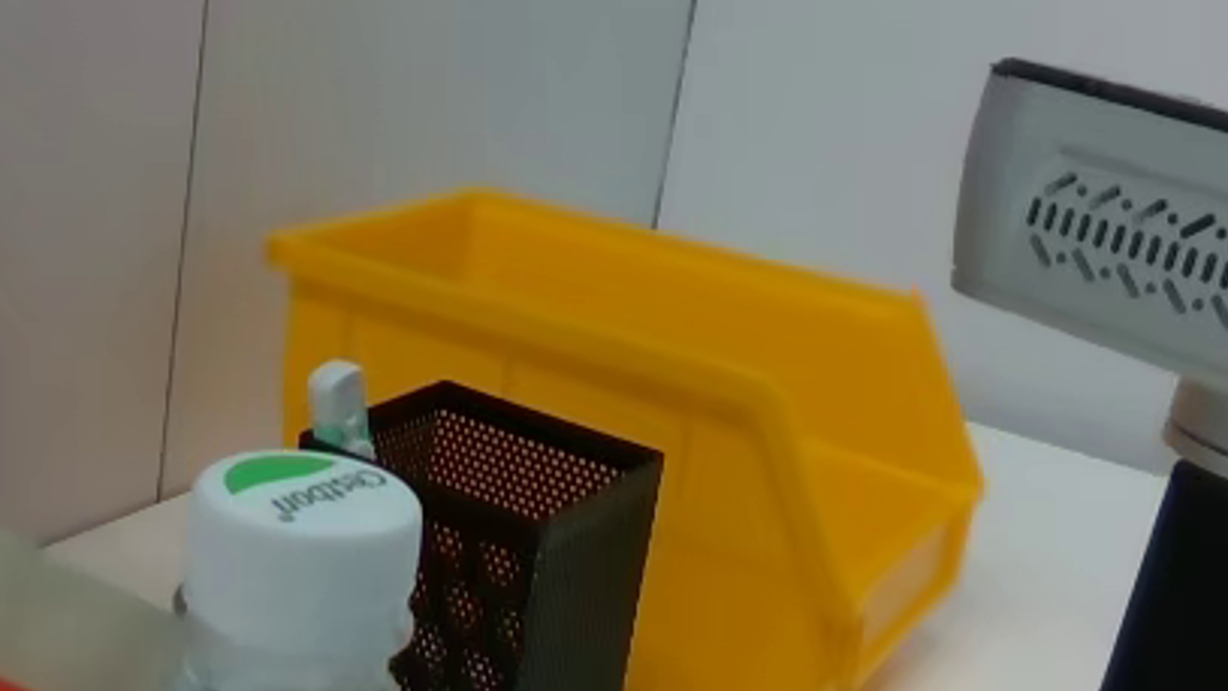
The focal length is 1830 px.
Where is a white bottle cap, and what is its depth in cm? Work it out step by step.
Pixel: (303, 541)
Edge pixels: (191, 543), (416, 563)
Span in pixels = √((416 - 191)² + (563 - 543)²) = 226 px
True span ≈ 3.0 cm
Distance from the camera = focal length × true span / span in pixels = 1830 × 3.0 / 226 = 24.3 cm
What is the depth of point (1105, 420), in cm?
92.4
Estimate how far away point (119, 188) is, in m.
0.63
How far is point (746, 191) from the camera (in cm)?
98.7
